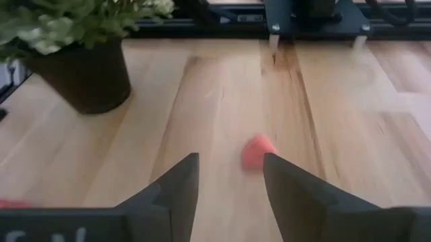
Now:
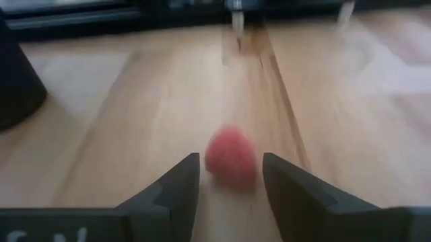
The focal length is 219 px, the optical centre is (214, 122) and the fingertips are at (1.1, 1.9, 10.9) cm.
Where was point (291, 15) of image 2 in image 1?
[316, 38]
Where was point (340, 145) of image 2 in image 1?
[343, 146]
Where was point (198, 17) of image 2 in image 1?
[241, 32]
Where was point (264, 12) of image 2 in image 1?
[294, 34]
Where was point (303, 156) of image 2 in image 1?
[318, 153]
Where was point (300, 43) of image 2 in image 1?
[321, 63]
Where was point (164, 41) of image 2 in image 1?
[214, 49]
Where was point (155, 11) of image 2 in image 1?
[208, 24]
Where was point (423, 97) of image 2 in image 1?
[406, 115]
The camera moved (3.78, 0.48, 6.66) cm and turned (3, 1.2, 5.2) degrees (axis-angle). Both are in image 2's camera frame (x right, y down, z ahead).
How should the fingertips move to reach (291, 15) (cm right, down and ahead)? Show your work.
In image 1: (316, 38)
Lens distortion: small
With the camera's turn undone = (316, 38) rotated by (-3, -1.2, -5.2) degrees = (301, 43)
Parallax in y = 43 - 15 = 28 px
Pixels from centre = 43 - 122 = -79 px
Depth = (focal length * move down - pixels from centre * move ahead) / parallax = (219 * 0.48 - (-79) * 6.66) / 28 = (105.12 - (-526.14)) / 28 = 631.26 / 28 = 22.5 cm
Right of the camera: about 8.0 cm
Down from the camera: about -11.2 cm
Offset = (right, down, depth) - fingertips = (8.0, -11.2, 22.5) - (1.1, 1.9, 10.9) = (6.9, -13.1, 11.6) cm
Would the fingertips close on that exact spot? no
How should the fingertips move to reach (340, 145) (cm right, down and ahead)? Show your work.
In image 1: (343, 146)
Lens distortion: small
With the camera's turn undone = (343, 146) rotated by (-3, -1.2, -5.2) degrees = (340, 146)
Parallax in y = 146 - 145 = 1 px, too small to triangulate
Depth by eye: about 12.2 cm
Right of the camera = (x - centre x) * depth / focal length = (340 - 214) * 12.2 / 219 = 7.0 cm
Down from the camera = (y - centre y) * depth / focal length = (145 - 122) * 12.2 / 219 = 1.3 cm
Offset = (right, down, depth) - fingertips = (7.0, 1.3, 12.2) - (1.1, 1.9, 10.9) = (5.9, -0.6, 1.3) cm
Would the fingertips close on that exact spot? no
